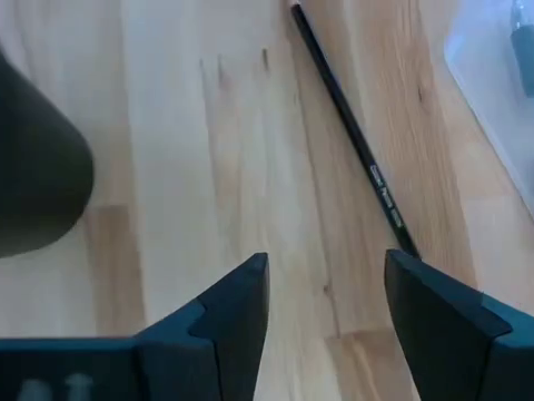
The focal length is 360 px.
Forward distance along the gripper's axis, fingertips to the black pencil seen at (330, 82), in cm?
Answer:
13.2 centimeters
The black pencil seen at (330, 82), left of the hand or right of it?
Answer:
right
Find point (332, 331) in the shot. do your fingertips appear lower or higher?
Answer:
higher
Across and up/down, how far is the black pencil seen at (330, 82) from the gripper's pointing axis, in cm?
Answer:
right: 1.3 centimeters and up: 5.0 centimeters
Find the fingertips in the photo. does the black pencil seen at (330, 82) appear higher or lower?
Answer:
higher
